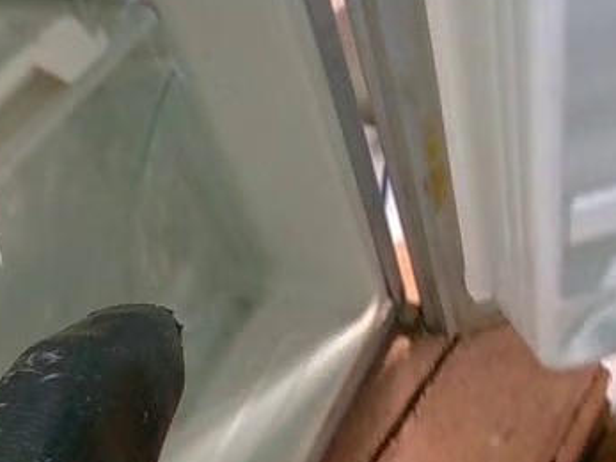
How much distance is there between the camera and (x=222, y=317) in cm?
49.4

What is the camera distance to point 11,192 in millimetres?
332

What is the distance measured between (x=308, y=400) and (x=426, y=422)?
0.302ft

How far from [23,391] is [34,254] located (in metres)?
0.300

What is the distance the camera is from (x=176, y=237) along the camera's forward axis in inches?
17.42

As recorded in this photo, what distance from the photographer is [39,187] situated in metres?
0.345

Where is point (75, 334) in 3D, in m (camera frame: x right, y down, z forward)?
(-0.026, 0.012, 0.082)

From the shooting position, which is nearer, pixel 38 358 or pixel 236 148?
pixel 38 358

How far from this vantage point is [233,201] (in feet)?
1.538

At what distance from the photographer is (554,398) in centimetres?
48.0

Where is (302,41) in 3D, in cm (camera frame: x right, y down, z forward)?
(-0.2, -8.9, 35.5)

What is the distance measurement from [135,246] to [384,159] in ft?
0.480

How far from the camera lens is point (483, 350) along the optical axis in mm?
500

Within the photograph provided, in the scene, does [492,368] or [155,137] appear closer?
[155,137]

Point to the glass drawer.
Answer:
(18, 340)

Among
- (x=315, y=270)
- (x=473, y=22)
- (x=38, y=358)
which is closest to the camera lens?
(x=38, y=358)

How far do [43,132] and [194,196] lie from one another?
125 mm

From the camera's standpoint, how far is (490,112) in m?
0.307
